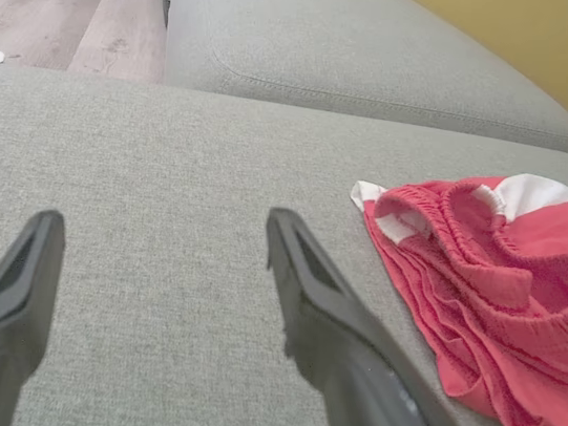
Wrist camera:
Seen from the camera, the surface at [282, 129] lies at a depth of 42 centimetres.
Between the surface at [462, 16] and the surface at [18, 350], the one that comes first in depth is the surface at [18, 350].
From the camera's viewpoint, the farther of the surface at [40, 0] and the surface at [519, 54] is the surface at [40, 0].
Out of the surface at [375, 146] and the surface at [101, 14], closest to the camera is the surface at [375, 146].
